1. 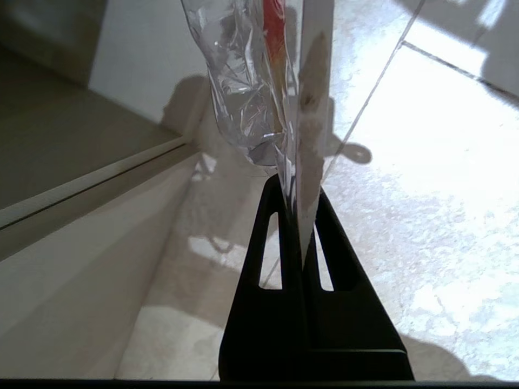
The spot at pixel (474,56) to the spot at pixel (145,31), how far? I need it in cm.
28.9

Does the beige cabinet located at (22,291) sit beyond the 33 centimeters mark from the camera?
No.

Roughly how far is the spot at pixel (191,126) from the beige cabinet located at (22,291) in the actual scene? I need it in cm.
21.0

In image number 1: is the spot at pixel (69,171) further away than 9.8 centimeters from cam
Yes.

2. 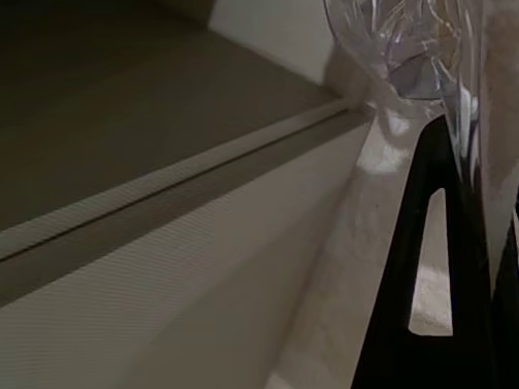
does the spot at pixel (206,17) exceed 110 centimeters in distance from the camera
No.

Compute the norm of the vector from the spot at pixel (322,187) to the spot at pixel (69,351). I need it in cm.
19.5

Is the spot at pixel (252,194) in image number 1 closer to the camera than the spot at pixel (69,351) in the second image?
No.

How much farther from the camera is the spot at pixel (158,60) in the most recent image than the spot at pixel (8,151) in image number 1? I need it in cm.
17.8

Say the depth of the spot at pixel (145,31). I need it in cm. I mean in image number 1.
31.5

